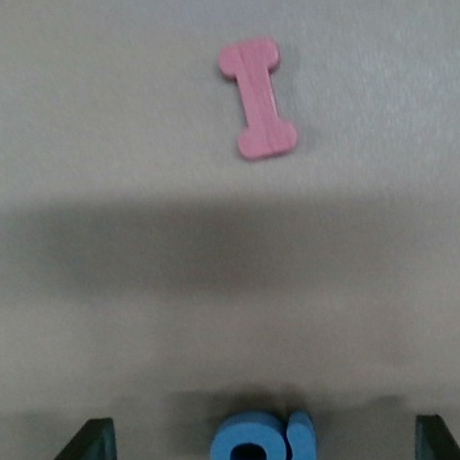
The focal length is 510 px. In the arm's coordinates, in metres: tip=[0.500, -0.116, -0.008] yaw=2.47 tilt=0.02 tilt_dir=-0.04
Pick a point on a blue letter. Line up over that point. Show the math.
Blue letter: pixel (262, 451)
Where the gripper would land: (266, 425)
Gap right in the image: about -0.002 m
Gap up in the image: about -0.008 m
Image right, in the arm's axes = (cos(yaw), sin(yaw)) = (cos(2.47), sin(2.47)) = (-0.783, 0.622)
Image up, in the arm's axes = (-sin(yaw), cos(yaw)) = (-0.622, -0.783)
Move = gap right * image right + gap up * image up = -0.002 * (-0.783, 0.622) + (-0.008) * (-0.622, -0.783) = (0.007, 0.005) m
New position = tip + move = (0.500, -0.116) + (0.007, 0.005) = (0.507, -0.111) m
Distance to move = sqrt(0.007^2 + 0.005^2) = 0.009 m
Lined up to begin with (within 0.02 m)? 0.009 < 0.02, so yes
